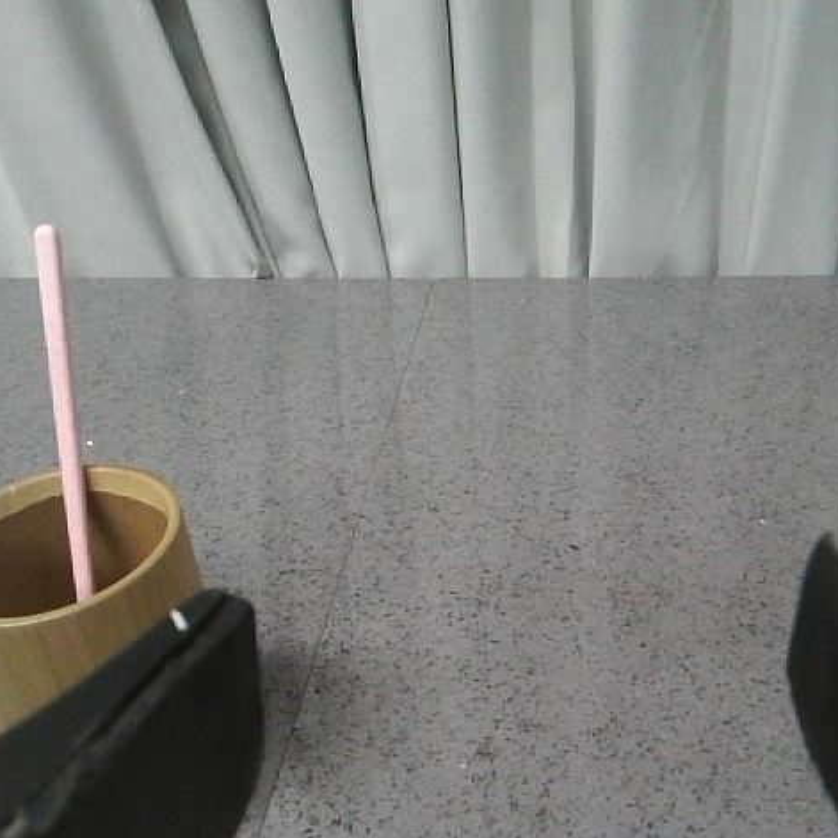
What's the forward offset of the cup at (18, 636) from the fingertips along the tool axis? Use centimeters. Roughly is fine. 12
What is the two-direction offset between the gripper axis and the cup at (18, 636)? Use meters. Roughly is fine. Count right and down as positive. (-0.15, 0.09)
